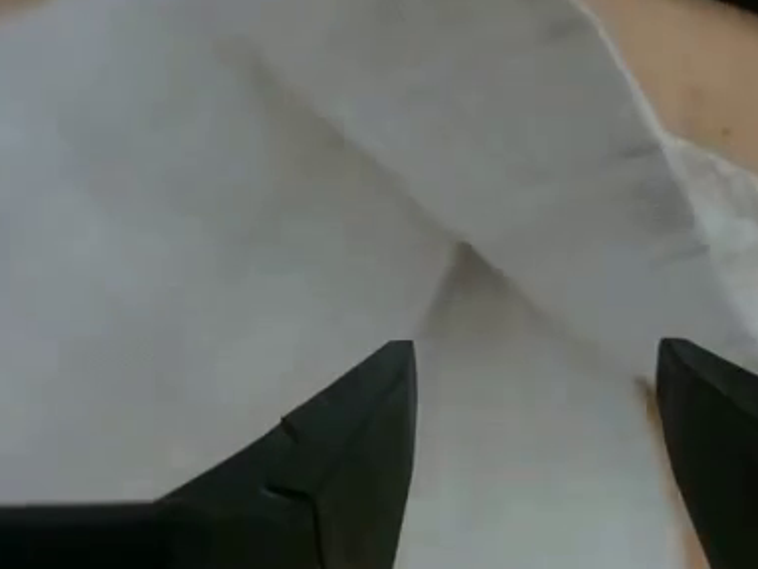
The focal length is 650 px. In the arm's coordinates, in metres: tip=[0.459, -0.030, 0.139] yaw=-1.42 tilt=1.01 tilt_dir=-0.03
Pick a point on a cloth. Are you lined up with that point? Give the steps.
Cloth: at (305, 150)
Spot straight below the gripper: (386, 544)
Offset right in the picture ≈ -0.053 m
Offset up in the picture ≈ 0.161 m
Picture right, in the arm's axes = (cos(yaw), sin(yaw)) = (cos(-1.42), sin(-1.42)) = (0.150, -0.989)
Picture up, in the arm's axes = (-sin(yaw), cos(yaw)) = (0.989, 0.150)
Move = offset right · picture right + offset up · picture up = -0.053 · (0.150, -0.989) + 0.161 · (0.989, 0.150) = (0.151, 0.077) m
New position = tip + move = (0.459, -0.030) + (0.151, 0.077) = (0.610, 0.047) m
Length of the move = √(0.151² + 0.077²) = 0.169 m
Lined up (within 0.02 m)? 0.169 ≥ 0.02, so no
